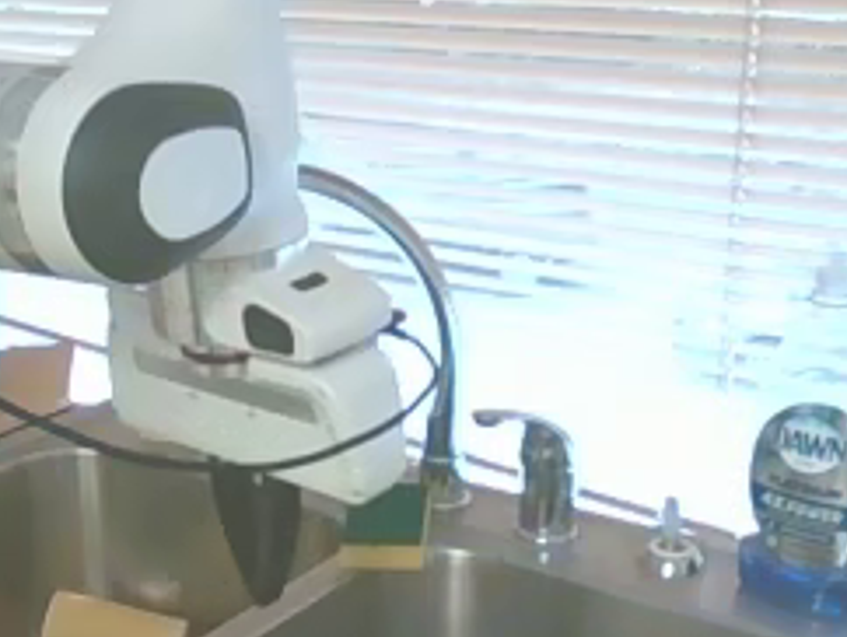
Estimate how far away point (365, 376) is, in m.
0.690
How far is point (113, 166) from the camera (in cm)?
57.6
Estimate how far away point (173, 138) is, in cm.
58.7
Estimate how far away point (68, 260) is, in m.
0.599
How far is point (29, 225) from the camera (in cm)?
59.4
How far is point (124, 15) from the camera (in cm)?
62.2
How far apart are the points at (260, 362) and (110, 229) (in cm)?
13.0
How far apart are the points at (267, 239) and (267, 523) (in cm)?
16.8
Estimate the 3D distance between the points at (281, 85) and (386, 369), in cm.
14.6
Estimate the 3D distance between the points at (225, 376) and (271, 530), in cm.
9.4
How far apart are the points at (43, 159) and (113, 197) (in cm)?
3.4
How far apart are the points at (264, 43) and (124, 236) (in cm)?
13.0
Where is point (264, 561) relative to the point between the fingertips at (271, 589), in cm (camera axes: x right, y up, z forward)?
-0.2, 1.7, -2.7
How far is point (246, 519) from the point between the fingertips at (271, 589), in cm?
5.3
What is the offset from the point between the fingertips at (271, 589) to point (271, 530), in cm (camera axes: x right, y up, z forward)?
0.4, 3.6, -4.1
